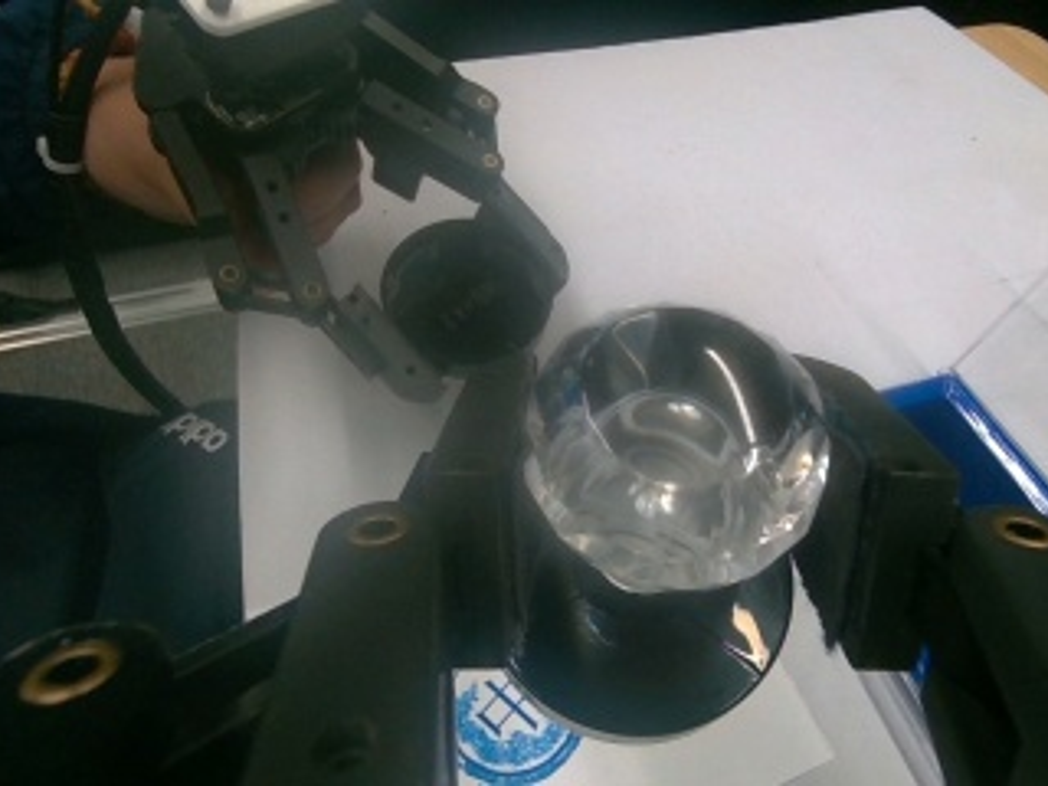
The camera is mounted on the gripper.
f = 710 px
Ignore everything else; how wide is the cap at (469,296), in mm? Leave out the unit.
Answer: 49
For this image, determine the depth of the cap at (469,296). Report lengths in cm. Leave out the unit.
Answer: 22.2
